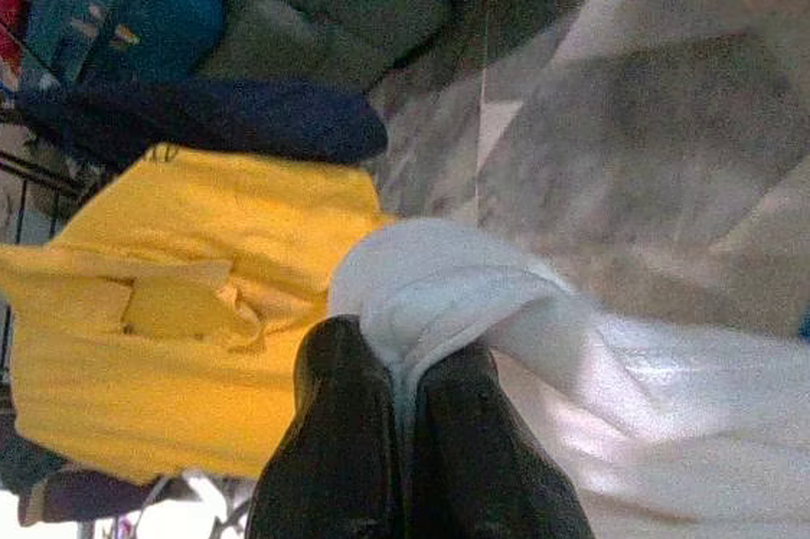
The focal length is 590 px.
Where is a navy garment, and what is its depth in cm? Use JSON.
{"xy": [107, 124], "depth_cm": 62.6}
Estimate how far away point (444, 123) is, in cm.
119.0
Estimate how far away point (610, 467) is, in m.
0.103
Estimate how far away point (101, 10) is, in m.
1.000
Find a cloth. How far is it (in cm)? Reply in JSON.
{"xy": [167, 309], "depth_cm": 66.1}
